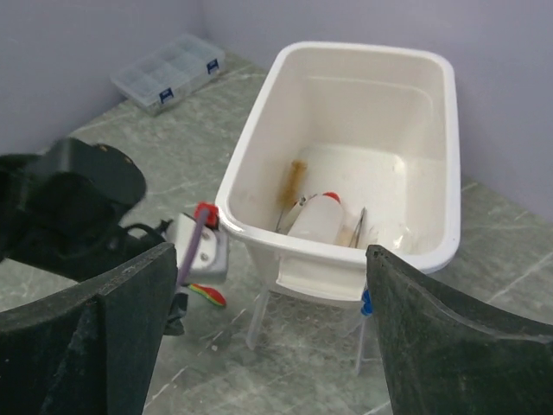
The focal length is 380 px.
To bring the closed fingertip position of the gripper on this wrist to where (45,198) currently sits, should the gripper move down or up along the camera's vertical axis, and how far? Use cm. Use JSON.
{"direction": "up", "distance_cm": 2.4}

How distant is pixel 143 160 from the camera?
26.14 inches

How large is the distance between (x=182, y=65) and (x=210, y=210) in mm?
526

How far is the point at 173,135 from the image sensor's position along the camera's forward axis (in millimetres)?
697

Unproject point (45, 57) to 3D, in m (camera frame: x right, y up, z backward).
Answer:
(-0.401, 0.260, -0.650)

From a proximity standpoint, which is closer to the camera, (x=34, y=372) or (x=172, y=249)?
(x=34, y=372)

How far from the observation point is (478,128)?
0.53m

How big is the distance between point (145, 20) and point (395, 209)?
1.999ft

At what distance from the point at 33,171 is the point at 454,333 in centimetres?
28.2

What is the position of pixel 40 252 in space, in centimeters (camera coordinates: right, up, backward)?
(-17.6, -3.4, -28.1)

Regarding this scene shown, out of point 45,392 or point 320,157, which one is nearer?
point 45,392

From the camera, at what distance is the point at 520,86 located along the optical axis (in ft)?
1.49

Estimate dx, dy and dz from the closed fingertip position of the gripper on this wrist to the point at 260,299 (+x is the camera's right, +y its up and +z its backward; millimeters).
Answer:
(-18, -104, -348)

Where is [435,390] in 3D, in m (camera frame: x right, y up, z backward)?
(0.035, -0.040, -0.081)

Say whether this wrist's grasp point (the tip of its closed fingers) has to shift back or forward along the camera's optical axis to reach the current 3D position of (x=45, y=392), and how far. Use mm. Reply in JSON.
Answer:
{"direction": "back", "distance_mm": 79}

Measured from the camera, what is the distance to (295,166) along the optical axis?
1.949 ft

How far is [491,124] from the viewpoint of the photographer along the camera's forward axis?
0.51m

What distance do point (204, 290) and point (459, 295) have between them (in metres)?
0.44

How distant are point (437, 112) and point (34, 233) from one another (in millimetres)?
451

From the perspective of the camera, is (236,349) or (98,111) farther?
(98,111)

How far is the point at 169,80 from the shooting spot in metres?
0.73

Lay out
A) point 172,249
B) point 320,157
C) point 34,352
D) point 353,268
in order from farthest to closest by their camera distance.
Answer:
1. point 320,157
2. point 353,268
3. point 172,249
4. point 34,352

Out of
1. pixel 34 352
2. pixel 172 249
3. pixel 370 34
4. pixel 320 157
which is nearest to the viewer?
pixel 34 352

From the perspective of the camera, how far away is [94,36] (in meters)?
0.69

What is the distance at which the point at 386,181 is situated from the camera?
1.945ft

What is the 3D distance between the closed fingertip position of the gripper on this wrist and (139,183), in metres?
0.18

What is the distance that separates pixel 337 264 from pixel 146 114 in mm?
552
